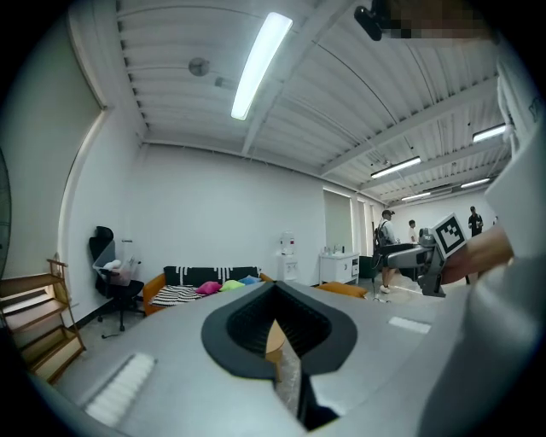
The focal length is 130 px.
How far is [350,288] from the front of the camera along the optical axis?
1237mm

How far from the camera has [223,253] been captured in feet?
6.601

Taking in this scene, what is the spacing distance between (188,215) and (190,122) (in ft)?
5.001

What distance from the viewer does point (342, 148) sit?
2.215m

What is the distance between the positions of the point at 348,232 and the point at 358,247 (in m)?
0.698

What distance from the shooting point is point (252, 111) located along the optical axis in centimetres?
150.6

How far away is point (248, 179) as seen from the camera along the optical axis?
239.2 cm

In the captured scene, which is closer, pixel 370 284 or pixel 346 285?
pixel 346 285

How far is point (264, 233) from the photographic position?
7.750 feet

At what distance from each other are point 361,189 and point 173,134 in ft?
16.756

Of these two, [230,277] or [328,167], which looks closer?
[230,277]

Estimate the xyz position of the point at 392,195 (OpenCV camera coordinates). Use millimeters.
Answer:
(4865, -980, 4196)

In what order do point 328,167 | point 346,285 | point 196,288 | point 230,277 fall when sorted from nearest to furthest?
1. point 346,285
2. point 196,288
3. point 230,277
4. point 328,167

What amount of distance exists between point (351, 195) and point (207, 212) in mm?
4249

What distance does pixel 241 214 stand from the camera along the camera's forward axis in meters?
2.243

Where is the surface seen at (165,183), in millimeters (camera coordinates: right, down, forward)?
(-1810, -595, 1737)

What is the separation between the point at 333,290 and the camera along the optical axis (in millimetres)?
1305
